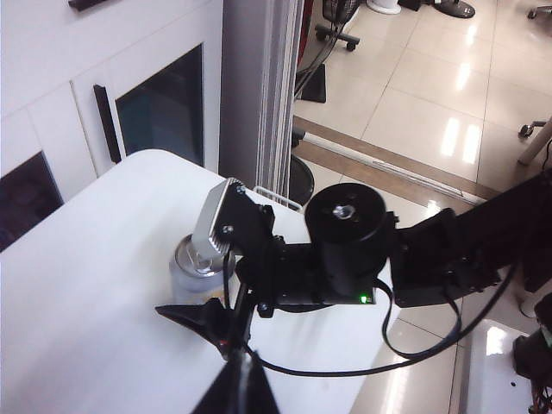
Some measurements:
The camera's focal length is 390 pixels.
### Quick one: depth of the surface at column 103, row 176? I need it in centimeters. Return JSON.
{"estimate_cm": 58.0}

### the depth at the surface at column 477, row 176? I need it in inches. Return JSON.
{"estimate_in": 74.3}

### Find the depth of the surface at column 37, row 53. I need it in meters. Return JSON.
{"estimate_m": 0.466}

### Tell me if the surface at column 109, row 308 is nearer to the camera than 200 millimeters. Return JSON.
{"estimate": false}

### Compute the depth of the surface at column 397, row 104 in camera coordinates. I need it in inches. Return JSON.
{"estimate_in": 86.4}

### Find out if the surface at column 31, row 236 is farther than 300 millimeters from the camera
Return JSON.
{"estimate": true}

